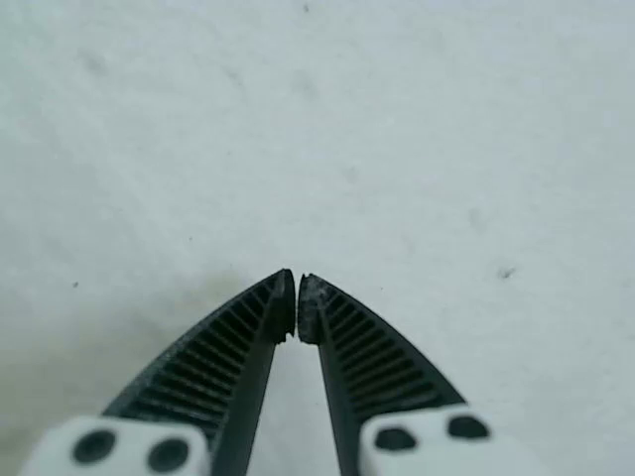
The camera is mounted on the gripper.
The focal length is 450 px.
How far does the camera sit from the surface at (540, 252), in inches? 7.0 inches
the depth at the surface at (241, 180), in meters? 0.151 meters
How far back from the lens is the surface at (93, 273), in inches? 5.5 inches
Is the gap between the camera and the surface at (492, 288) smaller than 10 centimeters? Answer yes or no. no
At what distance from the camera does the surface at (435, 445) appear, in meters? 0.076 meters
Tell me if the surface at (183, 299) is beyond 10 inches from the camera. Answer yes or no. no
